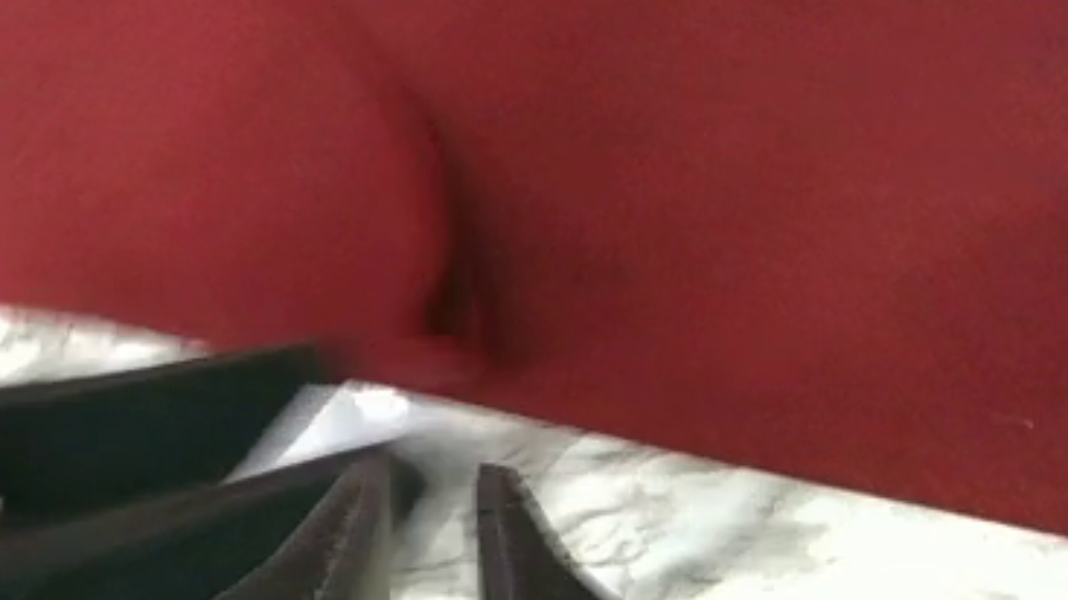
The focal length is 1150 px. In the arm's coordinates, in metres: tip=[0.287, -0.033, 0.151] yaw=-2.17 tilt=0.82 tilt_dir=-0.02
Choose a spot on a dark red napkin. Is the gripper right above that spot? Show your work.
Dark red napkin: pixel (577, 27)
Going straight down, the gripper lands at: (753, 311)
Gap right in the image ≈ -0.047 m
Gap up in the image ≈ 0.066 m
Image right, in the arm's axes = (cos(yaw), sin(yaw)) = (cos(-2.17), sin(-2.17)) = (-0.564, -0.826)
Image up, in the arm's axes = (-sin(yaw), cos(yaw)) = (0.826, -0.564)
Move = gap right × image right + gap up × image up = -0.047 × (-0.564, -0.826) + 0.066 × (0.826, -0.564) = (0.081, 0.002) m
Goal = tip + move = (0.287, -0.033) + (0.081, 0.002) = (0.368, -0.031) m
Length of the move = √(0.081² + 0.002²) = 0.081 m
Lined up (within 0.02 m)? 0.081 ≥ 0.02, so no
